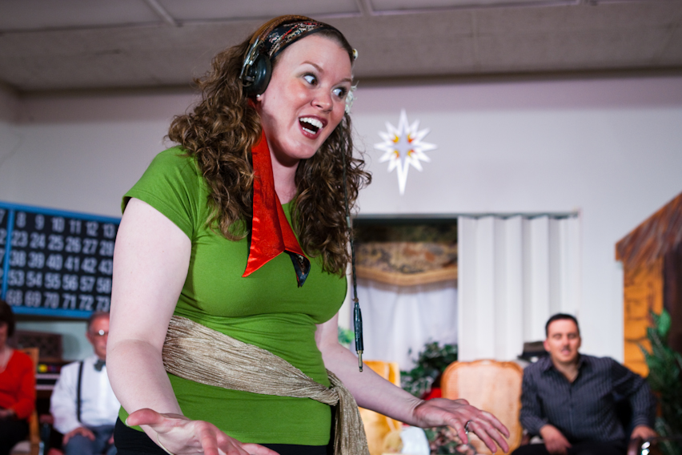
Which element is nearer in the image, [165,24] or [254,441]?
[254,441]

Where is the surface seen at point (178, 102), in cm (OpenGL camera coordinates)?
(-135, 104, -603)

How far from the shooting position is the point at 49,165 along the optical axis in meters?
6.12

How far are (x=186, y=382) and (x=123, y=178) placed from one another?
5.33 m

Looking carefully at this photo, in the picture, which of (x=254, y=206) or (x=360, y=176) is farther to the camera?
(x=360, y=176)

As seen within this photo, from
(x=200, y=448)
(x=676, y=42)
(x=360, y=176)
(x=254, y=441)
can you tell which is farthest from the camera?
(x=676, y=42)

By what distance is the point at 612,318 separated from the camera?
5.20 m

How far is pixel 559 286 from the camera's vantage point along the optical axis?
5454 mm

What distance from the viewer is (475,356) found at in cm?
540

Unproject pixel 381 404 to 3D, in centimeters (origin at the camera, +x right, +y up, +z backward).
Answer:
(7, -29, -117)

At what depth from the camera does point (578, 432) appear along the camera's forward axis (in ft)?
12.8

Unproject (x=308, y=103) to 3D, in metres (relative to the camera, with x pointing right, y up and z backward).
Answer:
(-0.05, 0.18, -1.07)

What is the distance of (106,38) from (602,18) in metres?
3.28

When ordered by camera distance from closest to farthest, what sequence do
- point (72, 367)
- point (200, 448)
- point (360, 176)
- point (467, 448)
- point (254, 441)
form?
point (200, 448), point (254, 441), point (360, 176), point (467, 448), point (72, 367)

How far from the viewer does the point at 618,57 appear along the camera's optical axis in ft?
16.9

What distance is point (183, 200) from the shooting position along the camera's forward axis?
2.95 feet

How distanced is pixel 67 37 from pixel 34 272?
1.66m

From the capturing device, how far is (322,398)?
102 centimetres

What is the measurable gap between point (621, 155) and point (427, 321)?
2.23 meters

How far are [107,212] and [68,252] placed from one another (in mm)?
783

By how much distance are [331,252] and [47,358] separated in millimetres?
4596

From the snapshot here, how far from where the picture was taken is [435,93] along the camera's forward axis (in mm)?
5652

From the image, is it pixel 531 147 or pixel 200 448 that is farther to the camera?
pixel 531 147
